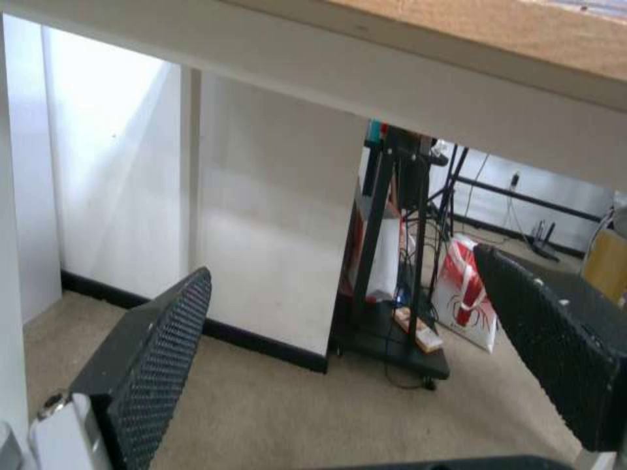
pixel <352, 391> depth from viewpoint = 0.98 m
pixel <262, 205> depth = 0.89 m
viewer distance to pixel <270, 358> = 1.01 m
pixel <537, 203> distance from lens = 2.70 m
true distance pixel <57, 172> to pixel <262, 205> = 0.63 m
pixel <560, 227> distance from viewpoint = 2.73 m
